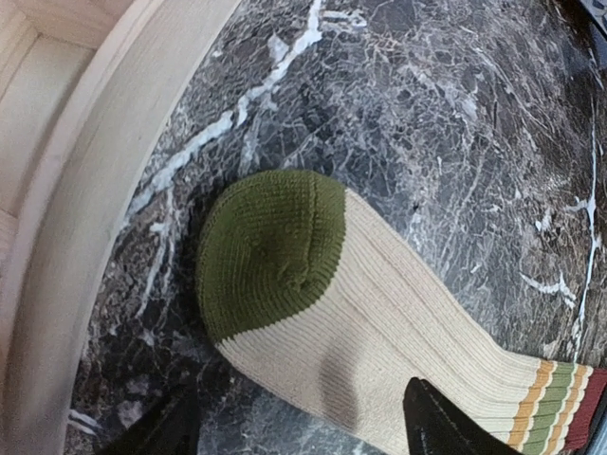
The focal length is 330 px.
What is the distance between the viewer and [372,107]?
4.92 inches

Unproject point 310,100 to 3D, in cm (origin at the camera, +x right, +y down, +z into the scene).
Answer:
(0.6, -5.0, 11.9)

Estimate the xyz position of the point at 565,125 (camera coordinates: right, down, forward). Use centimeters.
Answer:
(18.2, -6.9, 15.9)

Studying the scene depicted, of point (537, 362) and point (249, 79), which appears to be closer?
point (249, 79)

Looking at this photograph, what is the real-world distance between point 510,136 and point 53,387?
244 mm

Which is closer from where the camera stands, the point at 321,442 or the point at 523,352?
the point at 321,442

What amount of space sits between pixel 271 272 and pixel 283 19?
0.341 feet

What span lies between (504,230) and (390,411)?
0.333 feet

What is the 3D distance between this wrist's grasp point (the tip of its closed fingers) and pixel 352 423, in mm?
32

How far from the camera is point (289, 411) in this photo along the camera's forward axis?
0.372 ft

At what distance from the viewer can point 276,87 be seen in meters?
0.117

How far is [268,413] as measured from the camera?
0.366ft

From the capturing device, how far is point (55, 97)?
0.095m

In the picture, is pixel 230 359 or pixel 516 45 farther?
pixel 516 45

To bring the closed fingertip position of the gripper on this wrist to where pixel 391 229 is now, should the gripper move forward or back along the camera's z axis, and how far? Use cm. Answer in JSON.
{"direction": "forward", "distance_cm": 2.6}

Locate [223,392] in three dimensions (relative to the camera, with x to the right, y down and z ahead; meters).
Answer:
(-0.027, 0.061, 0.108)

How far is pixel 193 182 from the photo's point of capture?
0.109m

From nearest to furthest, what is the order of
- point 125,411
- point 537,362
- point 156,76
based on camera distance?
1. point 156,76
2. point 125,411
3. point 537,362

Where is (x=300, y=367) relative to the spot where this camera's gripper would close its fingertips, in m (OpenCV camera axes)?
(-0.001, -0.007, 0.012)

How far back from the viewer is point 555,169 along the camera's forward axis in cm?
15.2

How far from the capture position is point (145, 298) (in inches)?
4.09

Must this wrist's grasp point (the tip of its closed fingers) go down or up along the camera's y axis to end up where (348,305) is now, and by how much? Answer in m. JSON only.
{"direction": "up", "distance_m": 0.027}

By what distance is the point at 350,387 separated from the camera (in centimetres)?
10.9

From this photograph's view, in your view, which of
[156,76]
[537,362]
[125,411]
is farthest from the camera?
[537,362]

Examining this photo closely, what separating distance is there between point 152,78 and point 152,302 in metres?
0.073

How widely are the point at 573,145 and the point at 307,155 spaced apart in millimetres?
191

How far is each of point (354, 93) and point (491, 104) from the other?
82 millimetres
